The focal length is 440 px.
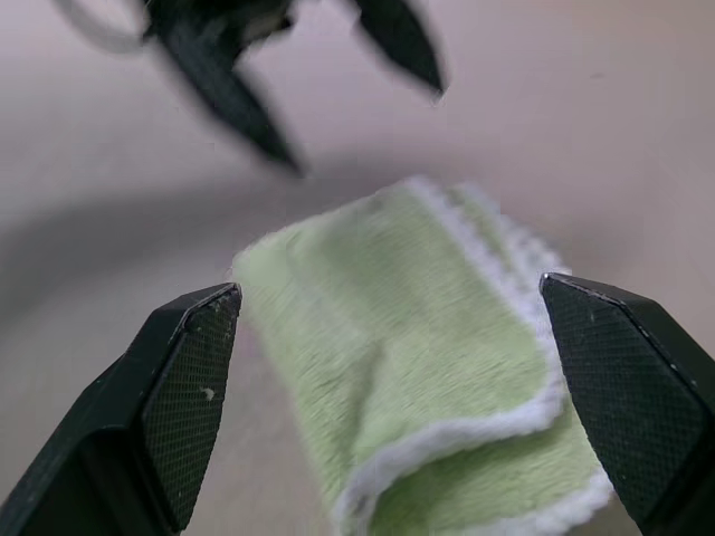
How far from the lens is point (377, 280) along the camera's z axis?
20.4 centimetres

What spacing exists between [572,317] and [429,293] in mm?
109

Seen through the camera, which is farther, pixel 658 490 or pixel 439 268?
pixel 439 268

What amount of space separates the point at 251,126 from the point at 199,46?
3.6cm

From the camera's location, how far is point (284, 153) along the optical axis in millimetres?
148

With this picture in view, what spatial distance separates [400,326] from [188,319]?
12.4 cm

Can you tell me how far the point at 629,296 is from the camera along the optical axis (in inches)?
3.11

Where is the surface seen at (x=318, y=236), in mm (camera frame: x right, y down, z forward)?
(-17, -16, 223)

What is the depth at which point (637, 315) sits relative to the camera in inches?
2.81

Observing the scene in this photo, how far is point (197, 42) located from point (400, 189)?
122mm

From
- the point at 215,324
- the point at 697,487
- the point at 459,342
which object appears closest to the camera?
the point at 697,487

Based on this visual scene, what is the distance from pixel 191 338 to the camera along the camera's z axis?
0.238 ft

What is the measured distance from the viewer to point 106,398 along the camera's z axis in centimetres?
6.0

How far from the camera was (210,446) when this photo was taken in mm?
81

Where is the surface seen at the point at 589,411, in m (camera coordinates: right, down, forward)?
(0.045, 0.027, 0.083)

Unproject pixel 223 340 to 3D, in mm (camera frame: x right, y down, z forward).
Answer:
(-26, 15, 91)

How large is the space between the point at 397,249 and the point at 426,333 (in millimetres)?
48

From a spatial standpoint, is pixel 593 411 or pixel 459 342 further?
pixel 459 342

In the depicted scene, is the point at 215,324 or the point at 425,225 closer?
the point at 215,324

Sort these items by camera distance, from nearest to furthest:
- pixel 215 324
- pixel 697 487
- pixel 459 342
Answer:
pixel 697 487, pixel 215 324, pixel 459 342

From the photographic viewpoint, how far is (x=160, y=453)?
0.203ft

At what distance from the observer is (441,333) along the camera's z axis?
7.20 inches

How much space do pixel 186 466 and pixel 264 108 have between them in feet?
0.380
